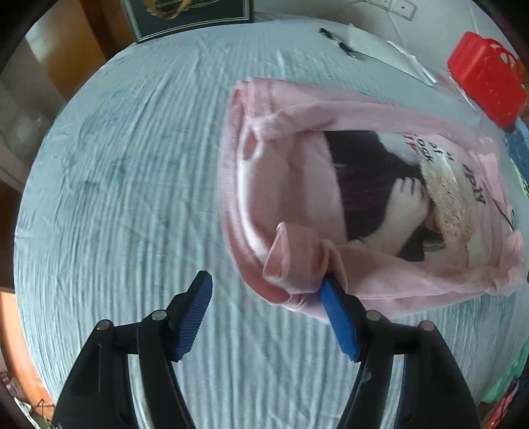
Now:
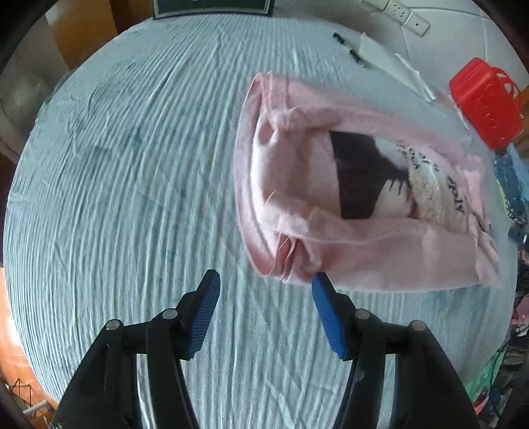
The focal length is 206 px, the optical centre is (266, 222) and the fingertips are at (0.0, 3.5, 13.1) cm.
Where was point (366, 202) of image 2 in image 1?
[375, 209]
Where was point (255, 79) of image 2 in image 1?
[236, 88]
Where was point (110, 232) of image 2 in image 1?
[103, 266]
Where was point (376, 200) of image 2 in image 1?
[386, 205]
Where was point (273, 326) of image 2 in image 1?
[273, 359]
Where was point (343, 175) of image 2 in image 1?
[345, 181]
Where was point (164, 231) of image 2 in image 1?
[152, 265]
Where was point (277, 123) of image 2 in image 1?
[260, 132]
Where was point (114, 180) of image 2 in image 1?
[103, 214]
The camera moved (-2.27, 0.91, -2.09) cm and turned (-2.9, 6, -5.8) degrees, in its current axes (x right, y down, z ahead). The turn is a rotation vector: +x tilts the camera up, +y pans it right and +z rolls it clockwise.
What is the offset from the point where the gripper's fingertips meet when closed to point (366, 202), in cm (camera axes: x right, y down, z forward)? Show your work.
Match in image 1: (375, 209)
Lens distortion: large, but it mostly cancels out here
Without the rotation = (375, 209) rotated by (2.9, -6, 5.8) degrees = (350, 209)
Disparity in x = 350 − 366 = -16 px
Pixels from centre = 350 − 266 = 84 px
Depth = (focal length × move right − pixels from centre × move ahead) ÷ disparity = (206 × (-2.27) − 84 × (-2.09)) ÷ (-16) = (-467.62 − (-175.56)) ÷ (-16) = -292.06 ÷ (-16) = 18.3 cm
Right of the camera ≈ 9.8 cm
Down from the camera ≈ -1.9 cm
From the fingertips = (right, down, depth) − fingertips = (9.8, -1.9, 18.3) − (0.0, 3.5, 13.1) = (9.8, -5.4, 5.2) cm
Between the fingers? no
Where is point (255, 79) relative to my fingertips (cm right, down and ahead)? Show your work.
Match in image 1: (236, 88)
Lens distortion: large, but it mostly cancels out here
Without the rotation = (236, 88) rotated by (2.9, -6, 5.8) degrees = (227, 66)
Disparity in x = 227 − 255 = -28 px
Pixels from centre = 227 − 266 = -39 px
Depth = (focal length × move right − pixels from centre × move ahead) ÷ disparity = (206 × (-2.27) − (-39) × (-2.09)) ÷ (-28) = (-467.62 − 81.51) ÷ (-28) = -549.13 ÷ (-28) = 19.6 cm
Right of the camera ≈ -1.3 cm
Down from the camera ≈ -16.6 cm
From the fingertips = (right, down, depth) − fingertips = (-1.3, -16.6, 19.6) − (0.0, 3.5, 13.1) = (-1.3, -20.1, 6.5) cm
Between the fingers? no
